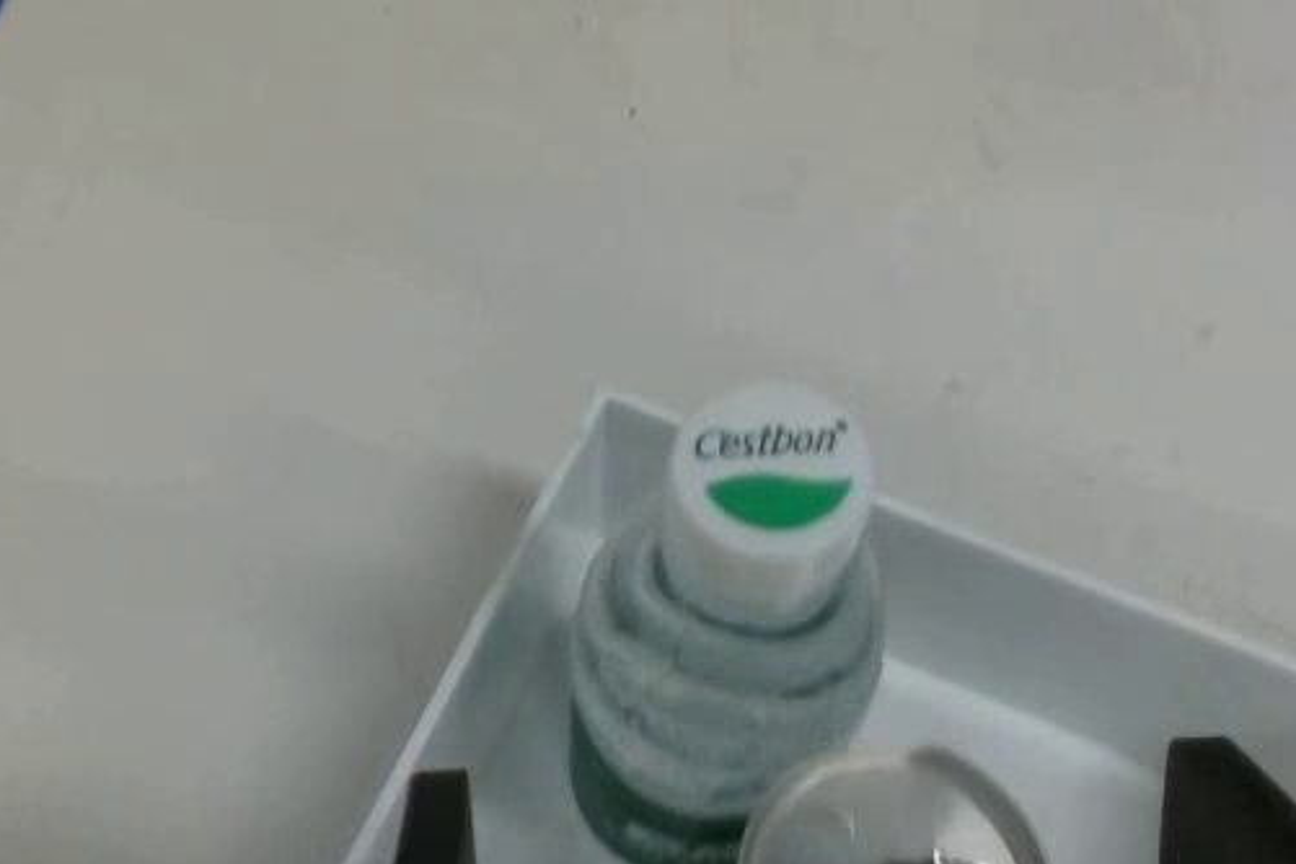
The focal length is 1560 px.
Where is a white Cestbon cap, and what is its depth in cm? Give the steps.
Location: (769, 492)
Edge pixels: (735, 624), (794, 386)
Size in the image = √((794 − 735)² + (624 − 386)²) = 245 px
Physical size ≈ 3.7 cm
Distance from the camera = focal length × physical size ÷ size in the image = 1560 × 3.7 ÷ 245 = 23.6 cm
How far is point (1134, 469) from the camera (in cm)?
42.9
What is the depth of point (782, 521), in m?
0.217
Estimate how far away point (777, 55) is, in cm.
49.2
